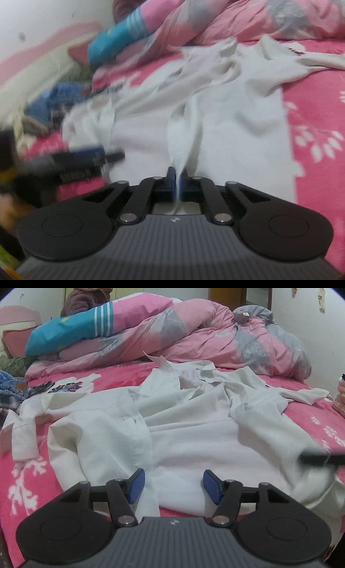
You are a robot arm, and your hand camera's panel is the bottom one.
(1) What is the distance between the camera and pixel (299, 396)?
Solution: Around 15.4 in.
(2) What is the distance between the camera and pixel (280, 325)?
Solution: Around 52.5 in.
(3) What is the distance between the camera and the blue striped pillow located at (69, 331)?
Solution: Around 16.6 in.
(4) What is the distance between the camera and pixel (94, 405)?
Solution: Around 9.7 in.
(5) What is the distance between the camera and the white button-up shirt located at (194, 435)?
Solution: Around 7.5 in.
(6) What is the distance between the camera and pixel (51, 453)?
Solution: Around 5.4 in.
